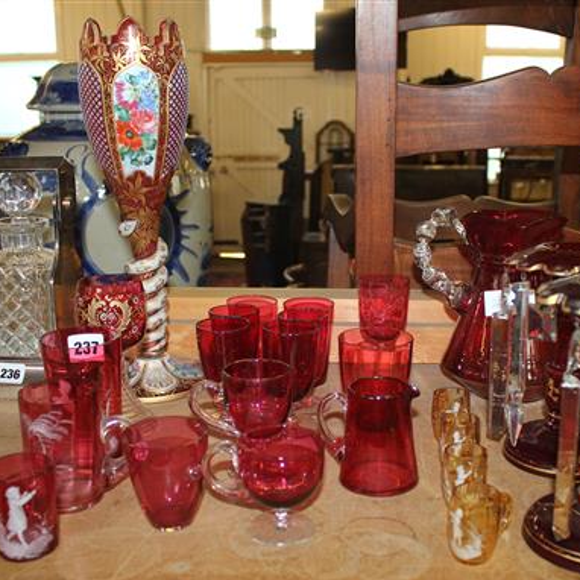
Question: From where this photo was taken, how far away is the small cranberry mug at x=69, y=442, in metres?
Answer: The depth of the small cranberry mug at x=69, y=442 is 1.216 m.

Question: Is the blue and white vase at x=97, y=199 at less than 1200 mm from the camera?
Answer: No

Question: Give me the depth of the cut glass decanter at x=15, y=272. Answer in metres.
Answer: The cut glass decanter at x=15, y=272 sits 1.447 m from the camera.

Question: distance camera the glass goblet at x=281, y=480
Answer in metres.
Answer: The camera is separated from the glass goblet at x=281, y=480 by 1.162 m.

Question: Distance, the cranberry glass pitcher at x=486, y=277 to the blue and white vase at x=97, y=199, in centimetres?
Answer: The Euclidean distance from the cranberry glass pitcher at x=486, y=277 to the blue and white vase at x=97, y=199 measures 60.3 cm.

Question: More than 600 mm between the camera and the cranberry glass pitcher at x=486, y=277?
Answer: Yes

